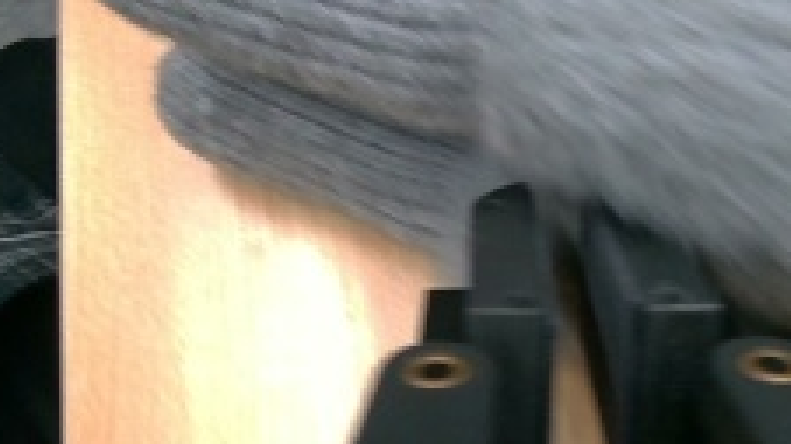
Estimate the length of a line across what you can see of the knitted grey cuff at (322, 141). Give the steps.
Real size ≈ 1.5 cm
Opposite edges: (299, 194), (336, 110)
Size in pixels = √((336 − 299)² + (194 − 110)²) = 92 px
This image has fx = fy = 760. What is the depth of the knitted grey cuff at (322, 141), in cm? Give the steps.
Depth = focal length × real size / size in pixels = 760 × 1.5 / 92 = 12.4 cm
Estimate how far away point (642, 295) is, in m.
0.076
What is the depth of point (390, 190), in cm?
11.8
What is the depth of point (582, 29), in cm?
8.9
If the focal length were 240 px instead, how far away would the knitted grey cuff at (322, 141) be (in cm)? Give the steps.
Depth = focal length × real size / size in pixels = 240 × 1.5 / 92 = 3.9 cm
